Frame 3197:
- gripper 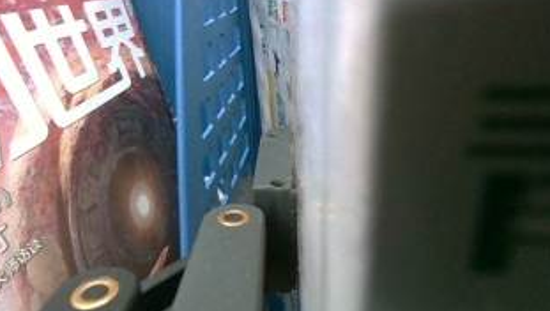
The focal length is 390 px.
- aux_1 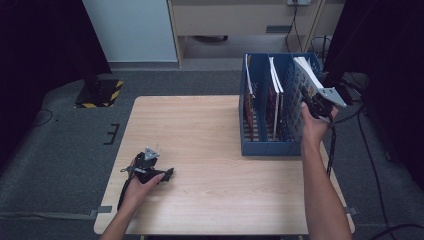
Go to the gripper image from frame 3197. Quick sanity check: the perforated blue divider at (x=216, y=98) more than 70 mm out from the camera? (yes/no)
Yes.
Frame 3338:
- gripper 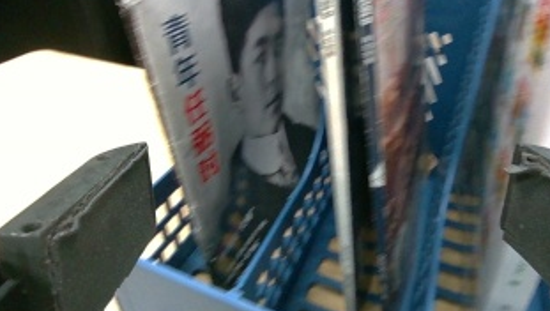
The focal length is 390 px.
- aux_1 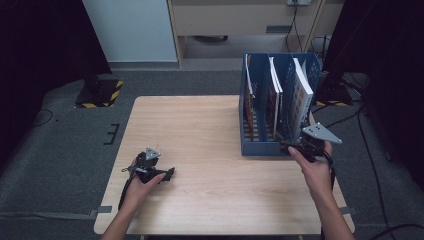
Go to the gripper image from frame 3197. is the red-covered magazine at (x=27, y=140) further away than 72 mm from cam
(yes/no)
Yes.
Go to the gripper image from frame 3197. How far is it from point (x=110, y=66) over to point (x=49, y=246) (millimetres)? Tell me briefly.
It comes to 80 mm.
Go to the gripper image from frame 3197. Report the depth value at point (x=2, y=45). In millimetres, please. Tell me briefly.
It's about 119 mm away.
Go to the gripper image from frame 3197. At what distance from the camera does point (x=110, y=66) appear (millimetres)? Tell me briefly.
It's roughly 169 mm from the lens.
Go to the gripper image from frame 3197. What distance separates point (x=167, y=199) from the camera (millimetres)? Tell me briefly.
200 mm, roughly.
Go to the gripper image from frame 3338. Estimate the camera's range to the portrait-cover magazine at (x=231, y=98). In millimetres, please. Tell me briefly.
It's 240 mm away.
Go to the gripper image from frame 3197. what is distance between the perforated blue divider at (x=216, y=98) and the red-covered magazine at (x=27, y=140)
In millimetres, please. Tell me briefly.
Somewhere around 62 mm.
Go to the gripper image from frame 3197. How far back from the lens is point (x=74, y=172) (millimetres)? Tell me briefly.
141 mm, roughly.
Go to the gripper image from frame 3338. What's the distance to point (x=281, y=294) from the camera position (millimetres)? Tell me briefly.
It's about 268 mm away.
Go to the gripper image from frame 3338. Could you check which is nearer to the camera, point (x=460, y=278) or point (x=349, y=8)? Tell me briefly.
Point (x=349, y=8) is closer.
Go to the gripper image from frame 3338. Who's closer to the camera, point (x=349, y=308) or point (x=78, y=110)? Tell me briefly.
Going with point (x=349, y=308).
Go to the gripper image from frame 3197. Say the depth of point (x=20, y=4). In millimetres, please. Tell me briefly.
127 mm from the camera.
